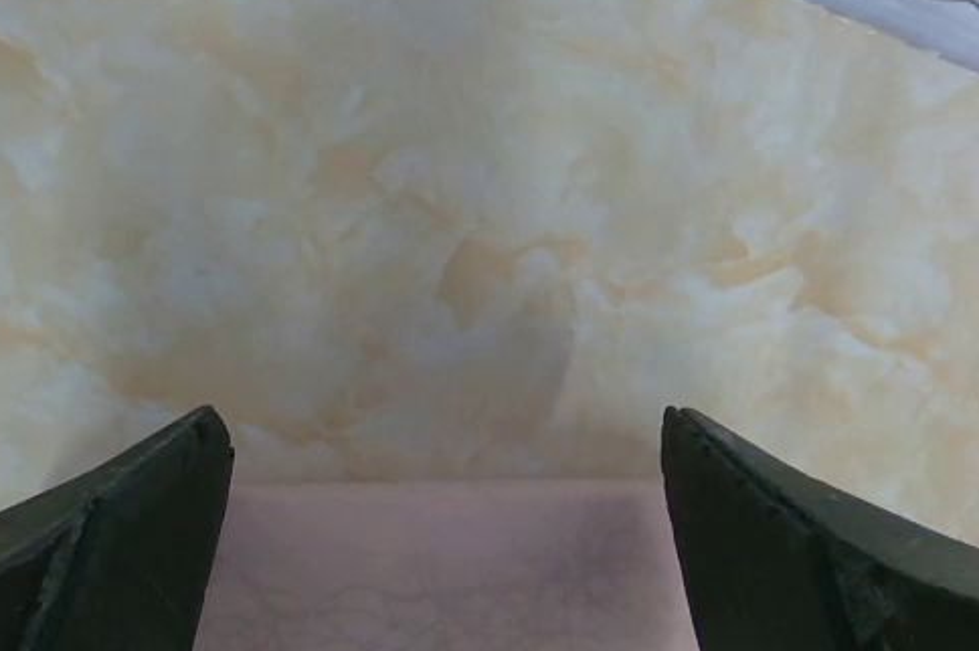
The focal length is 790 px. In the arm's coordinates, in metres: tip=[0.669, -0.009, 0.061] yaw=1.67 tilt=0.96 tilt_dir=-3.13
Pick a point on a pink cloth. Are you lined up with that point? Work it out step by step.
Pink cloth: pixel (446, 645)
Where the gripper would land if lowered vertically: (433, 425)
Offset right in the picture ≈ 0.000 m
Offset up in the picture ≈ -0.041 m
Picture right, in the arm's axes = (cos(yaw), sin(yaw)) = (cos(1.67), sin(1.67)) = (-0.099, 0.995)
Picture up, in the arm's axes = (-sin(yaw), cos(yaw)) = (-0.995, -0.099)
Move = offset right · picture right + offset up · picture up = 0.000 · (-0.099, 0.995) + (-0.041) · (-0.995, -0.099) = (0.041, 0.004) m
Goal = tip + move = (0.669, -0.009) + (0.041, 0.004) = (0.710, -0.005) m
Distance to move = √(0.041² + 0.004²) = 0.041 m
Lined up (within 0.02 m)? 0.041 ≥ 0.02, so no
